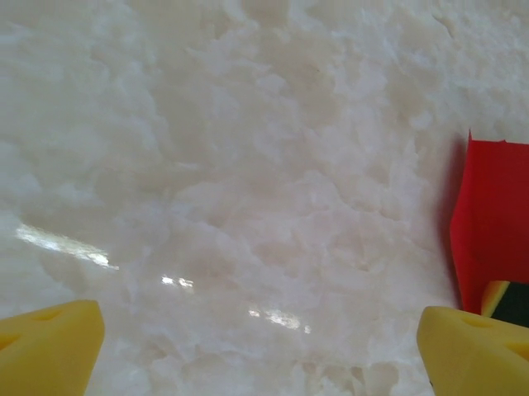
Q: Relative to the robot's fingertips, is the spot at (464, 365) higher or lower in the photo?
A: Lower
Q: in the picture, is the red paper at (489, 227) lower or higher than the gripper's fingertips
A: Higher
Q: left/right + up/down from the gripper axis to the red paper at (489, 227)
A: Right: 18.7cm, then down: 6.3cm
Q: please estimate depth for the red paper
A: 26.4cm
